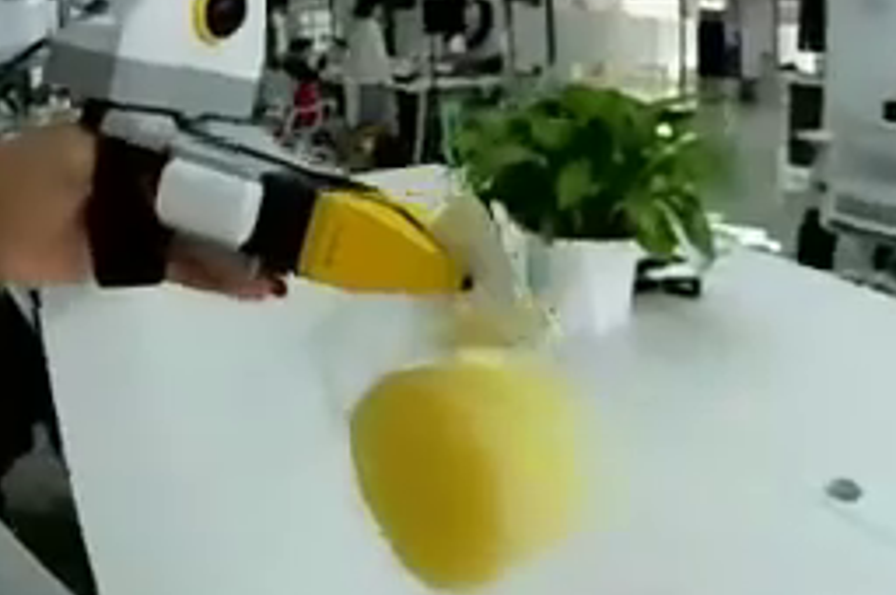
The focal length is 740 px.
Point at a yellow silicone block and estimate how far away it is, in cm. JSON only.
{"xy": [467, 463], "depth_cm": 21.5}
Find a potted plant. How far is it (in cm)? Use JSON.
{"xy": [600, 173], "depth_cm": 83.7}
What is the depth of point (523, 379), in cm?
22.2
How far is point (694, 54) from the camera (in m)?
5.187
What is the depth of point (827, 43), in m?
4.543
